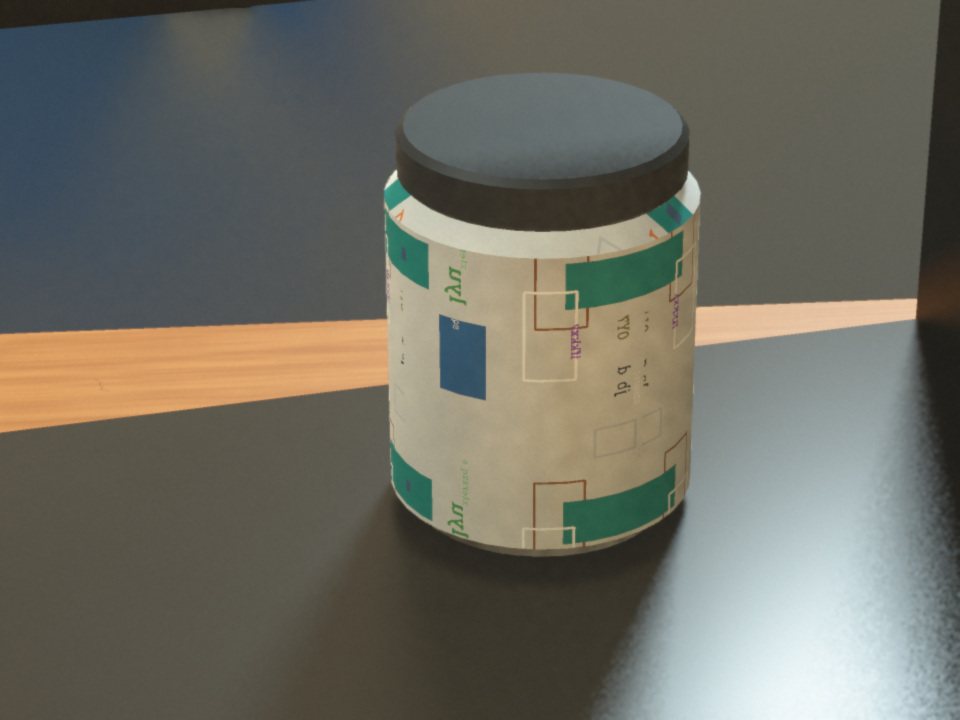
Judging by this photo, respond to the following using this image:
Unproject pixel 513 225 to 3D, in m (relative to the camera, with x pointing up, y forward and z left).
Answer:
(0.035, 0.691, -0.009)

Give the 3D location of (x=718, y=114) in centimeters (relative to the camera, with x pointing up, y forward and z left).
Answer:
(28.3, 306.8, -27.5)

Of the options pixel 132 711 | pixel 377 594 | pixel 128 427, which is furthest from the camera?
pixel 128 427

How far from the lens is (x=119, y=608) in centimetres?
71.6

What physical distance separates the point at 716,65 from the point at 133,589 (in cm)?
254.5

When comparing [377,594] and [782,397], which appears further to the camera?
[782,397]

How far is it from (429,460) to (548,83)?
111mm

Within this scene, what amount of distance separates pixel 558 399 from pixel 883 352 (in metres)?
0.175

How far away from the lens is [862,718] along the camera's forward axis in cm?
66.9

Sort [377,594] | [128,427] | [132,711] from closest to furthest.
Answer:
[132,711] → [377,594] → [128,427]

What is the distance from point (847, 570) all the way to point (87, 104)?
2.464m

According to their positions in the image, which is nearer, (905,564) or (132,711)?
(132,711)

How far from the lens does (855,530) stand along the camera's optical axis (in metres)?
0.751

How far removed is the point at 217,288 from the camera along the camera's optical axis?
2.666 meters

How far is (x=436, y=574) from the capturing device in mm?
731

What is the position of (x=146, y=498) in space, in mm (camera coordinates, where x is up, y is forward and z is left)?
(-40, 768, 96)

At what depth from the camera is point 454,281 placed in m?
0.701

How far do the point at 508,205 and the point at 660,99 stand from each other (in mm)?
70

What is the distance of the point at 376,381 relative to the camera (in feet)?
2.830

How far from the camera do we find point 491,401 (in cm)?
71.2

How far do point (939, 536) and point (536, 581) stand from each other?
4.56 inches

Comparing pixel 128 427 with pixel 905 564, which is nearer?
pixel 905 564

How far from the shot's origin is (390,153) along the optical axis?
2.971m
